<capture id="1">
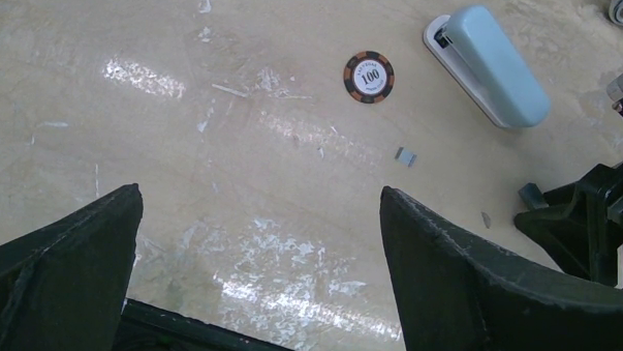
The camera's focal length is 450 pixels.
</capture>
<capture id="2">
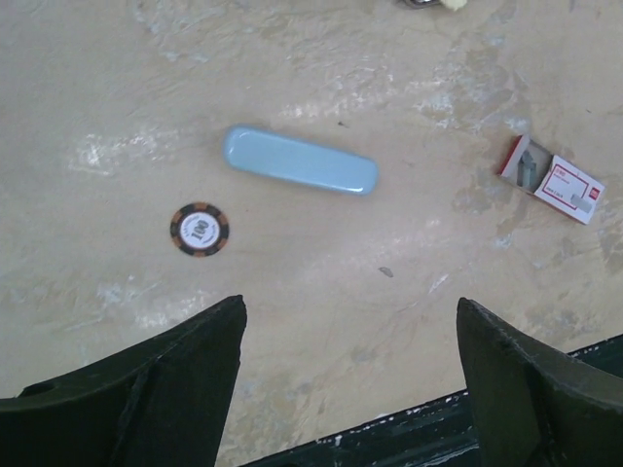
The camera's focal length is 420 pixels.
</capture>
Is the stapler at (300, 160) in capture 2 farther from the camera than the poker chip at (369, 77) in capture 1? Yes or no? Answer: No
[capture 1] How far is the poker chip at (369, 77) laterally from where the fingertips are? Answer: 2.9 in to the right
